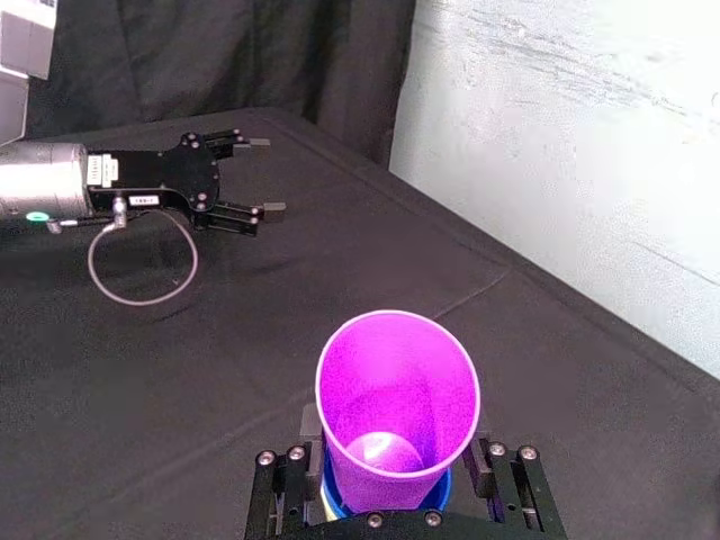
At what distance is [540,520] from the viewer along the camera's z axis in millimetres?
133

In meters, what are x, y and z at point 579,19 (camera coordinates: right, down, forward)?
(0.313, -0.374, 0.637)

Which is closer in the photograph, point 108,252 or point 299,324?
point 299,324

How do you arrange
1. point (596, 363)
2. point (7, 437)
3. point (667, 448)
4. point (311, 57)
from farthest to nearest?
point (311, 57)
point (596, 363)
point (667, 448)
point (7, 437)

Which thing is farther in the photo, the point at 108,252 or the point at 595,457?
the point at 108,252

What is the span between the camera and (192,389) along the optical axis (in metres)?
0.35

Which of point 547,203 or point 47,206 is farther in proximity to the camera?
point 547,203

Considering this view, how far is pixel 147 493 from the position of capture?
284 millimetres

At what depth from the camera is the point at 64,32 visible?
24.13 inches

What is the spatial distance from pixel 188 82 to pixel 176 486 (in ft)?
2.16

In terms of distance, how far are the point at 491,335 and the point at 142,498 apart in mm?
314

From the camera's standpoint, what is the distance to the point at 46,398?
0.33 m

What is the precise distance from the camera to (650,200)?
0.64 meters

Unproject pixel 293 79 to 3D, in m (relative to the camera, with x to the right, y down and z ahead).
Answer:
(-0.133, -0.369, 0.823)

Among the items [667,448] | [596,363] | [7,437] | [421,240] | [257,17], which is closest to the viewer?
[7,437]

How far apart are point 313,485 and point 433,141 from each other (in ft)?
2.96

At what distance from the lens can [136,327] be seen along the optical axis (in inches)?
15.32

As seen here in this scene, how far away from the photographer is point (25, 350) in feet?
1.18

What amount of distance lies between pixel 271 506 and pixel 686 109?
688 millimetres

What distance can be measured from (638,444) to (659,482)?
30mm

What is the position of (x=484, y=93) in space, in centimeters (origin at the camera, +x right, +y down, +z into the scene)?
(22.1, -33.8, 81.2)

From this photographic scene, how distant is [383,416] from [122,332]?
0.935 ft

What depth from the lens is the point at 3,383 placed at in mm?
335
